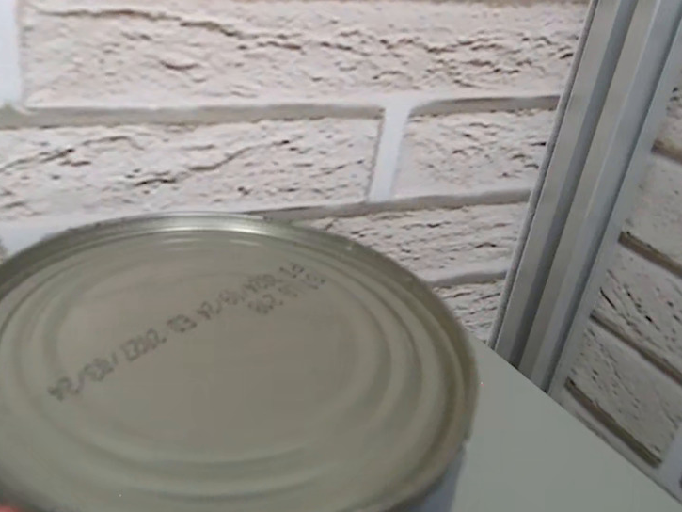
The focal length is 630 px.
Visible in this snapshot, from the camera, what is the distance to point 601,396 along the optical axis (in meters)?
0.39

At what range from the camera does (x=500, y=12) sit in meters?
0.31

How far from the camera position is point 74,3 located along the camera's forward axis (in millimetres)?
221

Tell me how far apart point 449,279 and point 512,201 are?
0.05 metres

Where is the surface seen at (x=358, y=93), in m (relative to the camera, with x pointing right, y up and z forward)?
(0.005, 0.068, 0.295)

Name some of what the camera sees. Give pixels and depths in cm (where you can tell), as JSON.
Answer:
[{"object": "tall tomato tin", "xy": [201, 422]}, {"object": "aluminium post", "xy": [632, 29], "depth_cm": 31.9}]

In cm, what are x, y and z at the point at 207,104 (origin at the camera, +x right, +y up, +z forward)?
(-5.8, 5.9, 26.3)

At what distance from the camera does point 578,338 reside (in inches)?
15.42

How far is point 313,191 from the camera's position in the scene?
12.07 inches

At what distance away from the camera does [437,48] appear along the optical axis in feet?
1.00

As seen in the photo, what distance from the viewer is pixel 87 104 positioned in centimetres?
23.8

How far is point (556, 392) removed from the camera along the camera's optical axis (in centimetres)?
40.8

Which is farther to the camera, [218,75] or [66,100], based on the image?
[218,75]

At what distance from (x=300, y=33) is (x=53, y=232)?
0.13 meters

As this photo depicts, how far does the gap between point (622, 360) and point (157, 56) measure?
0.29 metres

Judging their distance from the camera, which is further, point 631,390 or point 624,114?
point 631,390

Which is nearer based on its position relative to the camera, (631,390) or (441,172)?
(441,172)

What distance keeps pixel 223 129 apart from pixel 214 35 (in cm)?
3.7
